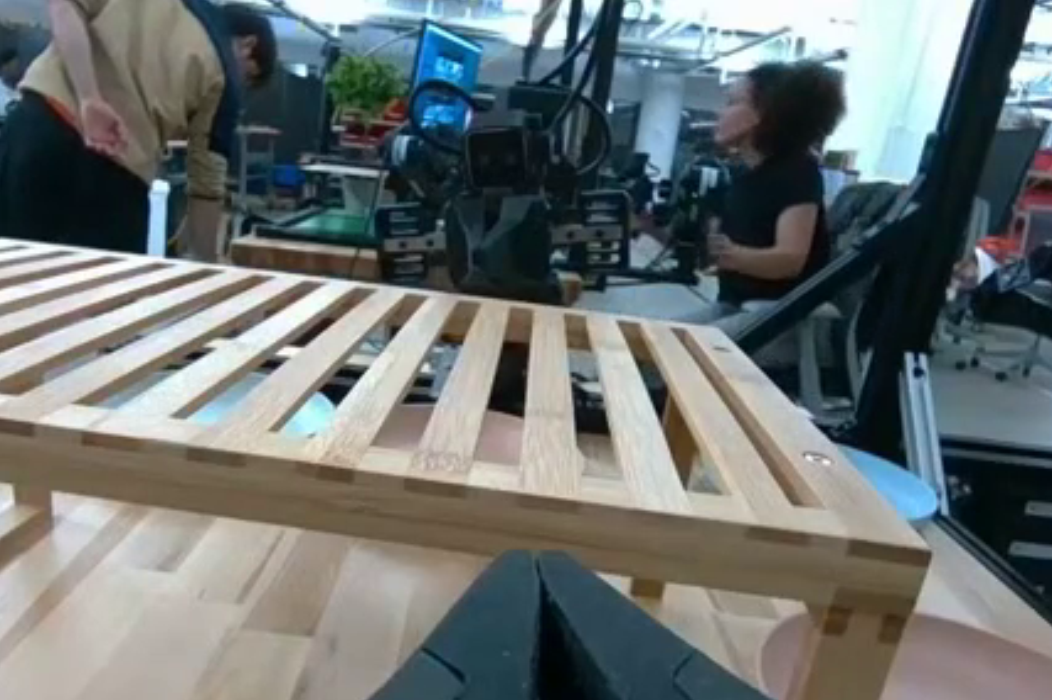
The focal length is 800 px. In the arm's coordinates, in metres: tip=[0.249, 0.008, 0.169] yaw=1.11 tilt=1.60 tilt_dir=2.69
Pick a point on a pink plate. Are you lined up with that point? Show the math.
Pink plate: pixel (981, 691)
Going straight down, the gripper lands: below the picture
Error right in the picture ≈ 0.278 m
Error up in the picture ≈ 0.263 m
Picture right, in the arm's axes = (cos(yaw), sin(yaw)) = (cos(1.11), sin(1.11)) = (0.445, 0.896)
Picture up, in the arm's axes = (-sin(yaw), cos(yaw)) = (-0.896, 0.445)
Move = error right · picture right + error up · picture up = 0.278 · (0.445, 0.896) + 0.263 · (-0.896, 0.445) = (-0.112, 0.366) m
Goal = tip + move = (0.249, 0.008) + (-0.112, 0.366) = (0.137, 0.374) m
Length of the move = √((-0.112)² + 0.366²) = 0.383 m
Lined up (within 0.02 m)? 0.383 ≥ 0.02, so no
